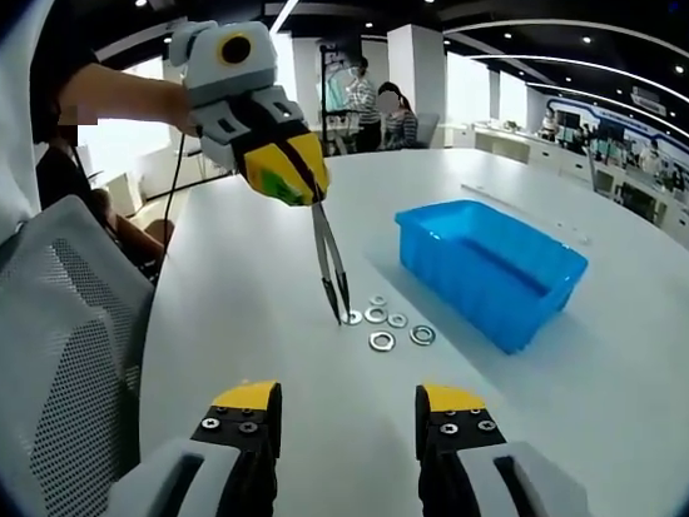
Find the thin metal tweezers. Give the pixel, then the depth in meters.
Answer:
(322, 233), 0.159 meters

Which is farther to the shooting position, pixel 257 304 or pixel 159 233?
pixel 159 233

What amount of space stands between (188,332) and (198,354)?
32 mm

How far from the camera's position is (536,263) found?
219mm

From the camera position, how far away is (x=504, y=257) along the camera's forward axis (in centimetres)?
25.9

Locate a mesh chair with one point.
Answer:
(60, 338)

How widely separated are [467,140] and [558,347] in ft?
10.766

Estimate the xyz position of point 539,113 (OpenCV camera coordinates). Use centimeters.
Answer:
(480.0, -369.3, 451.1)

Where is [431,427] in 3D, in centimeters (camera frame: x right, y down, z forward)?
(2.8, 5.4, 6.9)

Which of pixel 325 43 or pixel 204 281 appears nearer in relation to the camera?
pixel 204 281

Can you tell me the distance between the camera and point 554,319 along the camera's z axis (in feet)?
0.589

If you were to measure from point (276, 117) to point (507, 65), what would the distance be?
6942 millimetres

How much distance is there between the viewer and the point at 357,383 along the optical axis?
0.156 meters

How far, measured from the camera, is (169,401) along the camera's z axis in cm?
13.6

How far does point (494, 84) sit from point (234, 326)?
6.839 metres

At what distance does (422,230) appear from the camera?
0.222 metres

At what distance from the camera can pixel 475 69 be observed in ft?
13.482

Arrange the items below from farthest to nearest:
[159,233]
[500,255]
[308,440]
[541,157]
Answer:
[541,157] → [159,233] → [500,255] → [308,440]

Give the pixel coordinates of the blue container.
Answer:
(494,267)

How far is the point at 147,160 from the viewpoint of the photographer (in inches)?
127.82
